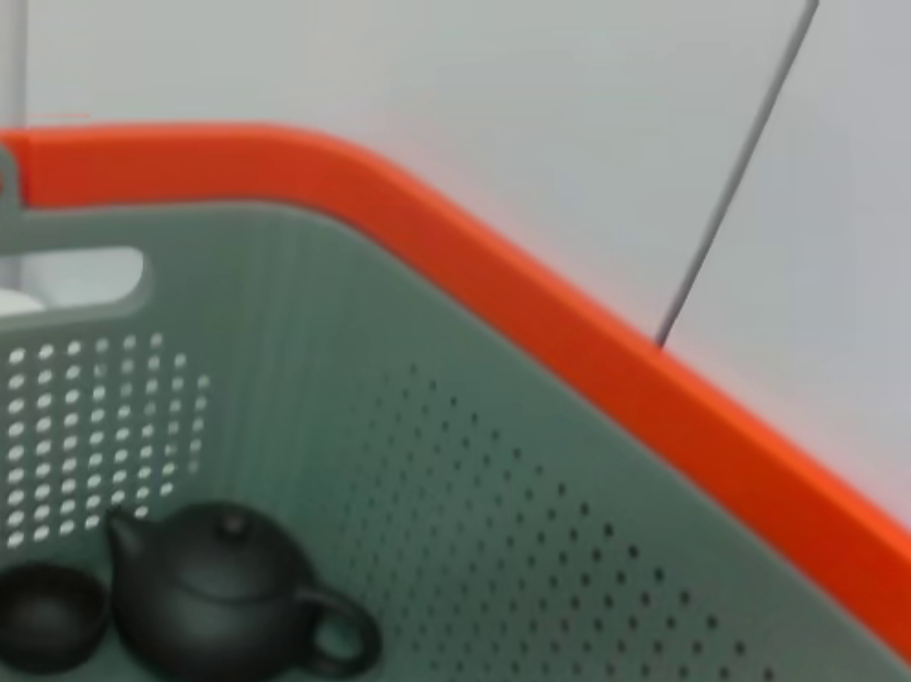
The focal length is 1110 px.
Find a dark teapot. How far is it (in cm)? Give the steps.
Location: (220, 604)
Edge pixels: (112, 604), (329, 589)
Apparent size = sqrt((329 - 112)^2 + (604 - 589)^2) = 218 px
Actual size: about 8.5 cm
Distance = focal length * actual size / apparent size = 1110 * 8.5 / 218 = 43.3 cm
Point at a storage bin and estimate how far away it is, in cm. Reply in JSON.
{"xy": [644, 613], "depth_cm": 32.3}
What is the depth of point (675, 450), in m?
0.306
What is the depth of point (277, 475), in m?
0.451
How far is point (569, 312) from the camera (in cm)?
32.4
